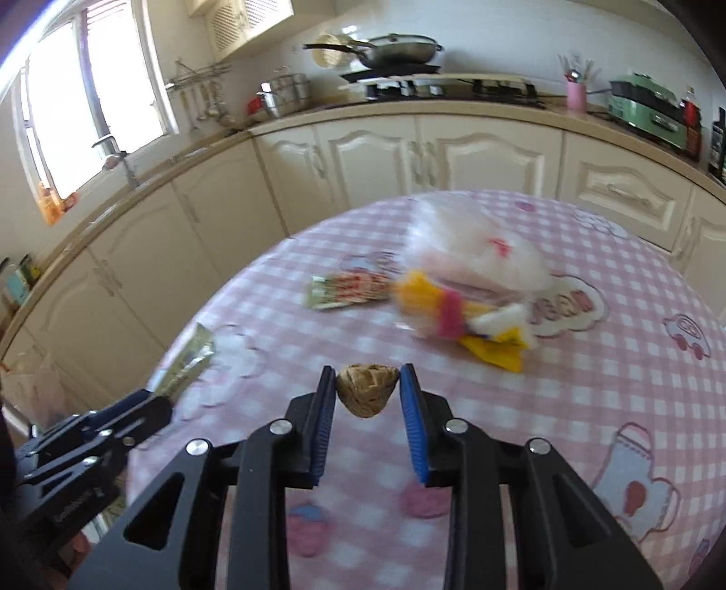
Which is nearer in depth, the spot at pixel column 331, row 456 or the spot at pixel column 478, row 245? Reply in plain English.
Of the spot at pixel column 331, row 456 and the spot at pixel column 478, row 245, nearest the camera position is the spot at pixel column 331, row 456.
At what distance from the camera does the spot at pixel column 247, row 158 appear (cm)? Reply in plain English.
In camera coordinates, the spot at pixel column 247, row 158 has a depth of 105.2 centimetres.
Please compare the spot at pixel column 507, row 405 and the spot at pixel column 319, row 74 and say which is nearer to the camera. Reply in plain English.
Of the spot at pixel column 507, row 405 and the spot at pixel column 319, row 74, the one in front from the camera's view is the spot at pixel column 507, row 405.
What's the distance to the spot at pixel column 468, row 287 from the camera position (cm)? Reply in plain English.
In camera coordinates, the spot at pixel column 468, row 287 has a depth of 17.2 centimetres.
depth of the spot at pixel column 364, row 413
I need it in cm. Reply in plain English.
In camera coordinates, the spot at pixel column 364, row 413 has a depth of 11.8 centimetres.
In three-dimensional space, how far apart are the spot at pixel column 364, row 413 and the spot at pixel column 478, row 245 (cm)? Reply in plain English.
The 3D distance between the spot at pixel column 364, row 413 and the spot at pixel column 478, row 245 comes to 12.4 centimetres.
